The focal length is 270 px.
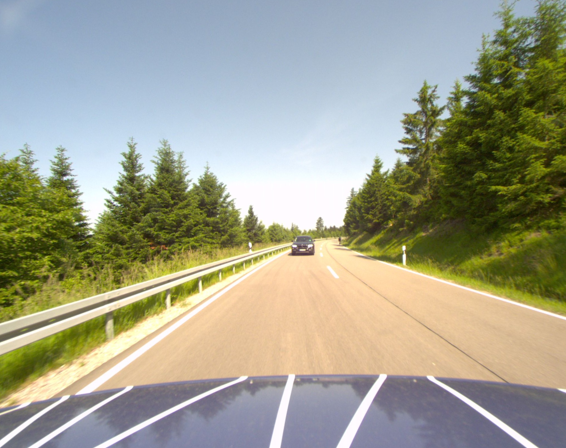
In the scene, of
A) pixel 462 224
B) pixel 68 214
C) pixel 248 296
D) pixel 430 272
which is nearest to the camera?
pixel 248 296

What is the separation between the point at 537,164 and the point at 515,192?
123cm

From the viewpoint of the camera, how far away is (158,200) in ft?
66.9

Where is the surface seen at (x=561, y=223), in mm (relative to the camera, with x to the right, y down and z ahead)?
(9899, -18, 9277)

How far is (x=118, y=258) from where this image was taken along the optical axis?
18956 mm

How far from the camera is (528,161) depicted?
10.4 m

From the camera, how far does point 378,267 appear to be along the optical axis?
14.0 m

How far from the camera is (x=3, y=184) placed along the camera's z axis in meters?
9.10

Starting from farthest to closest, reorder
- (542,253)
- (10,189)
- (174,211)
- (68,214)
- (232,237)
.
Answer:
(232,237) → (174,211) → (68,214) → (10,189) → (542,253)

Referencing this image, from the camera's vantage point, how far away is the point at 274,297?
7.58 m

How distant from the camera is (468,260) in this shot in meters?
12.0

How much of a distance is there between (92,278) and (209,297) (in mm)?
16529

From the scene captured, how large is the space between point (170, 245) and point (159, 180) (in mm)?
5153

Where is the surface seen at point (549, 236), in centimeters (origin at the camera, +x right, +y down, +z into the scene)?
(955, 45, 935)

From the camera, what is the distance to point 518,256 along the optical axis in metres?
9.57

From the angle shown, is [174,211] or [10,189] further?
[174,211]

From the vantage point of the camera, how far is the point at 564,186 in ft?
35.4

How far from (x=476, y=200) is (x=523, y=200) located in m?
2.13

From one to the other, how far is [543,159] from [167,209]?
22.4 metres

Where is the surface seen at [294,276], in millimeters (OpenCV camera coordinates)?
(504, 2265, 11557)

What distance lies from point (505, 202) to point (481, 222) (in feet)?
4.20

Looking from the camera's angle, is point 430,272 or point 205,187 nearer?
point 430,272

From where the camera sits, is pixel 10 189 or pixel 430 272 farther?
pixel 430 272
